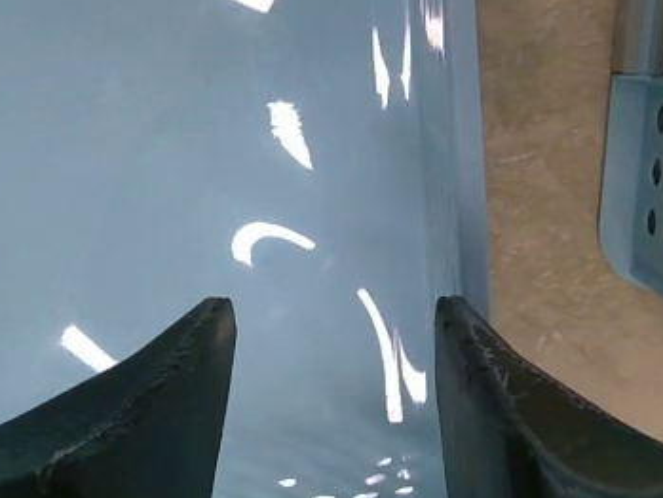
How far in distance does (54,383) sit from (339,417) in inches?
3.78

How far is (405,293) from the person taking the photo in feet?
0.770

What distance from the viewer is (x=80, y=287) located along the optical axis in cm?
24.6

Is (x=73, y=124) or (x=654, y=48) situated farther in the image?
(x=73, y=124)

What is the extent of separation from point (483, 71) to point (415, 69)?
0.020 m

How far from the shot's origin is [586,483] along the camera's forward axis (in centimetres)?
5.8

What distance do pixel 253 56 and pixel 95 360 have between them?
0.372 ft

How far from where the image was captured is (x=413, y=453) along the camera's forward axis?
248 mm

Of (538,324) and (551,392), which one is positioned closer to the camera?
(551,392)

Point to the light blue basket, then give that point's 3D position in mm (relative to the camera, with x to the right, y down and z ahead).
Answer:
[42, 107], at (-90, -44, 233)

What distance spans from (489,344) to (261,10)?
0.468 ft

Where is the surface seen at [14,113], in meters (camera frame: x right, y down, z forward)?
(-0.099, -0.043, 0.234)

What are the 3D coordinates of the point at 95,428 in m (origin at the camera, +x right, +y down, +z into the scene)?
(-0.026, 0.020, 0.085)

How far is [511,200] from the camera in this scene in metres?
0.224

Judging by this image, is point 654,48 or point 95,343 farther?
point 95,343

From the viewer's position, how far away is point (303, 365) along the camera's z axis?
244mm

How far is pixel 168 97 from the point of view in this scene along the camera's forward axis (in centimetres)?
22.8

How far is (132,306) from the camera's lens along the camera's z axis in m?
0.246
